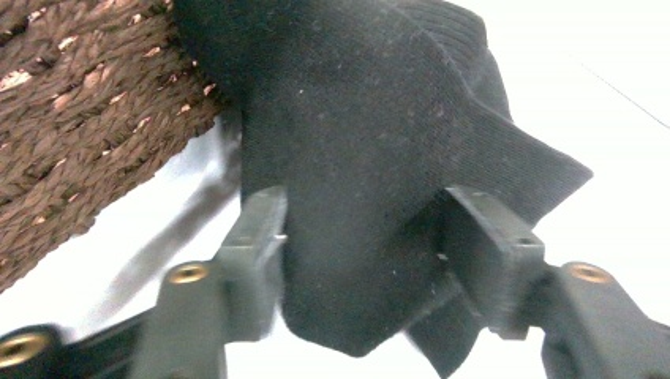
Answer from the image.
viewer distance to point 555,225: 15 cm.
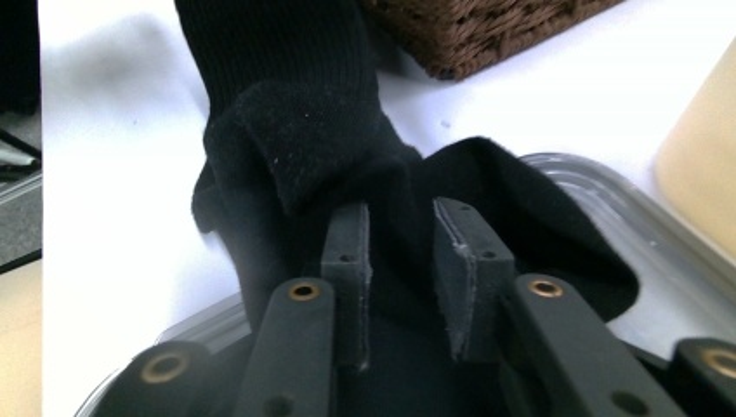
viewer distance to point 65,339: 13 cm.
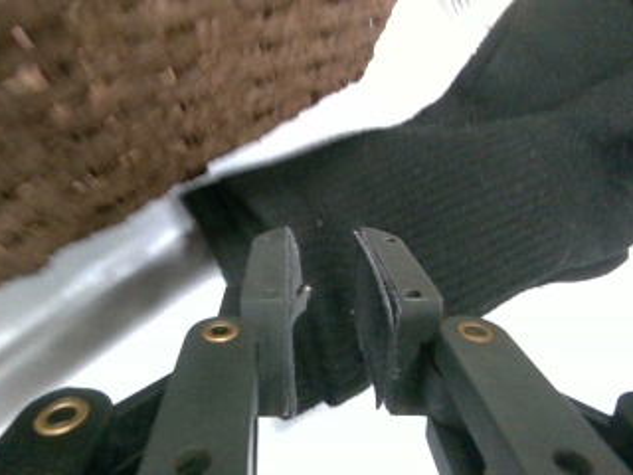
viewer distance to point 465,234: 12 cm.
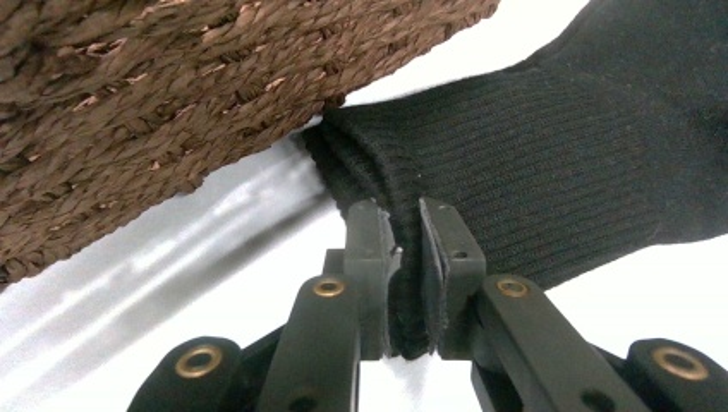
viewer distance to point 31,182: 8 cm.
